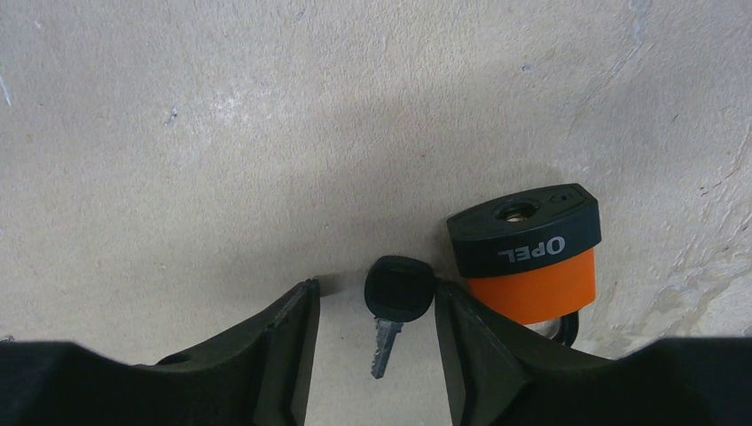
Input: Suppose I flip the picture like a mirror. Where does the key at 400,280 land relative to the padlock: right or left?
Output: right
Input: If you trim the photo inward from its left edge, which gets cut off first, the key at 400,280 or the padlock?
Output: the key
